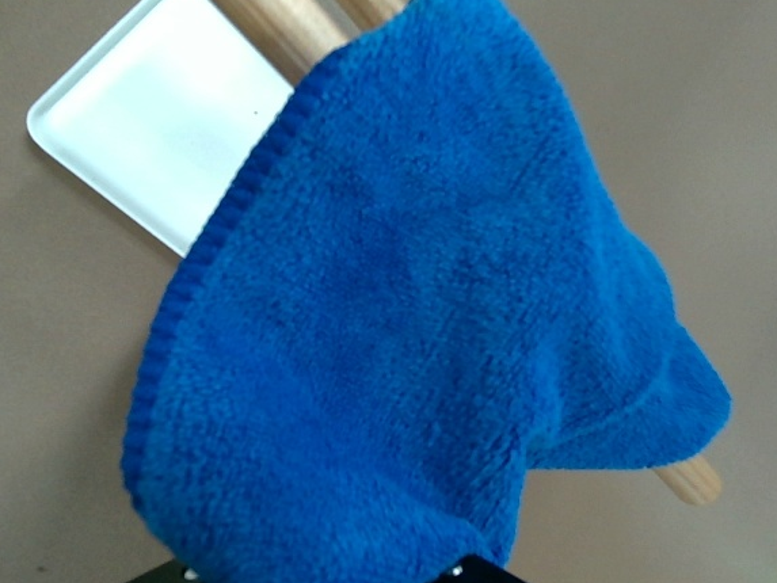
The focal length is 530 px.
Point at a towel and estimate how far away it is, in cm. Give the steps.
Location: (415, 313)
Opposite edges: (259, 143), (502, 564)
Size in the image = sqrt((502 - 259)^2 + (564 - 143)^2) = 486 px
True size: about 7.2 cm
Depth = focal length * true size / size in the image = 530 * 7.2 / 486 = 7.9 cm
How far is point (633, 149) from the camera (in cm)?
33.7
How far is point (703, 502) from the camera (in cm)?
17.0
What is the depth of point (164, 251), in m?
0.218
